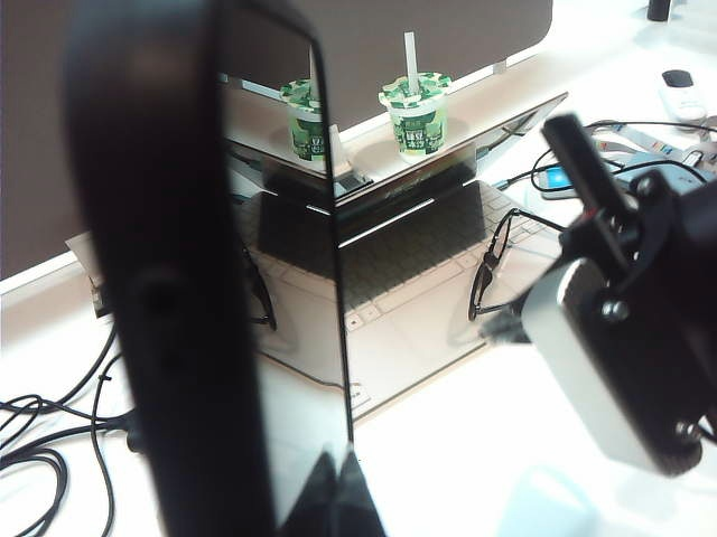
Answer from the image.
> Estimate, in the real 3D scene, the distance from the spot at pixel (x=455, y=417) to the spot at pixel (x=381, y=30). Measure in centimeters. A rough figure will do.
Approximately 52 centimeters.
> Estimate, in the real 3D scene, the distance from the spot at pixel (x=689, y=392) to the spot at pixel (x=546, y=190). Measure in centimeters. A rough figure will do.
Approximately 46 centimeters.
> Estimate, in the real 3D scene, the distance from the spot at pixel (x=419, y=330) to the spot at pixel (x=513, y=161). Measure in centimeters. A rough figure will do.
Approximately 30 centimeters.
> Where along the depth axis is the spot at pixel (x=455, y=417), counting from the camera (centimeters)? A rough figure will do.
41 centimeters from the camera.
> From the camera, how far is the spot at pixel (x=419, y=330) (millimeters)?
472 millimeters from the camera.
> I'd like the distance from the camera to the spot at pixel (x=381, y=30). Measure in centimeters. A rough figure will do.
It's 69 centimeters away.
